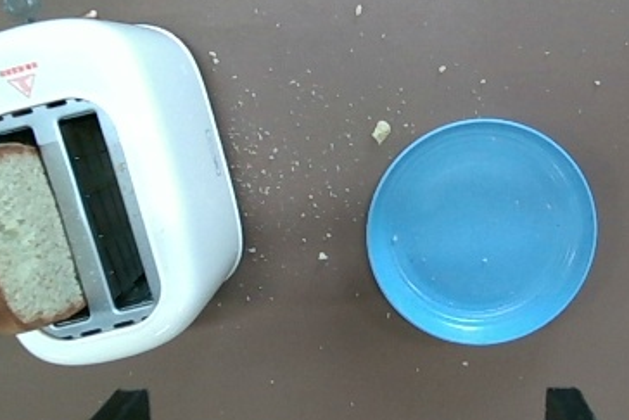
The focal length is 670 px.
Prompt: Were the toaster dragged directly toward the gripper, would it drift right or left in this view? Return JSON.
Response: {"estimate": "right"}

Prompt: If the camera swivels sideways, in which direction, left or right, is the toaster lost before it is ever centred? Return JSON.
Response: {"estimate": "right"}

